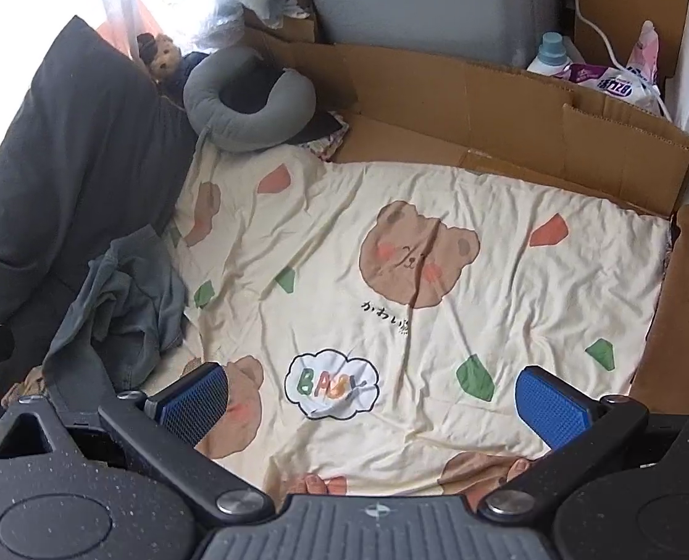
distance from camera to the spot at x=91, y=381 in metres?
0.775
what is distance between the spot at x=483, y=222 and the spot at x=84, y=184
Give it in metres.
0.804
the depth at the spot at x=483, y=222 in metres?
0.813
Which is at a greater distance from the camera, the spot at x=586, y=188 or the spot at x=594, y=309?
spot at x=586, y=188
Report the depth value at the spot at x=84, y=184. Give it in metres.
0.837
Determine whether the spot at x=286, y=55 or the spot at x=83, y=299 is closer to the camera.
spot at x=83, y=299
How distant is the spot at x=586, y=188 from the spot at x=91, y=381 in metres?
1.023
